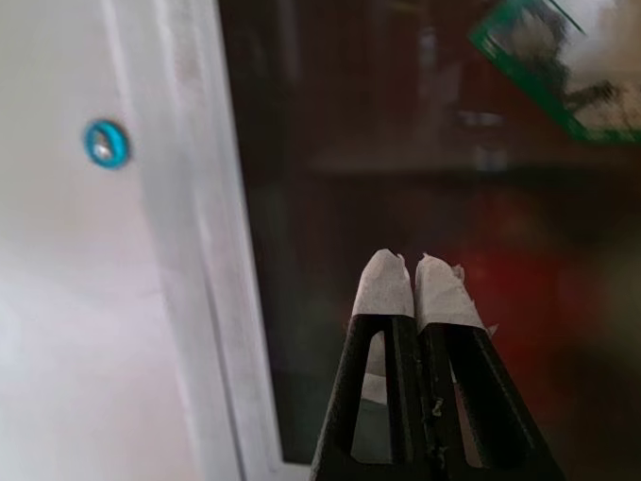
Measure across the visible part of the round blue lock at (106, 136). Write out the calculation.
Actual span ≈ 4.8 cm
Edge pixels: (106, 120), (106, 167)
Apparent span = 167 − 120 = 47 px
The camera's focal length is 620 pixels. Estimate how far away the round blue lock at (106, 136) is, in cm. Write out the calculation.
Distance from the camera = focal length × actual span ÷ apparent span = 620 × 4.8 ÷ 47 = 63.3 cm
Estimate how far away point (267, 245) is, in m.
0.408
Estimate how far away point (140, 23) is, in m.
0.360
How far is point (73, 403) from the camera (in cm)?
81.0
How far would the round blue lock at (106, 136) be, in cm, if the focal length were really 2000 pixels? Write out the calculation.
Distance from the camera = focal length × actual span ÷ apparent span = 2000 × 4.8 ÷ 47 = 204.3 cm
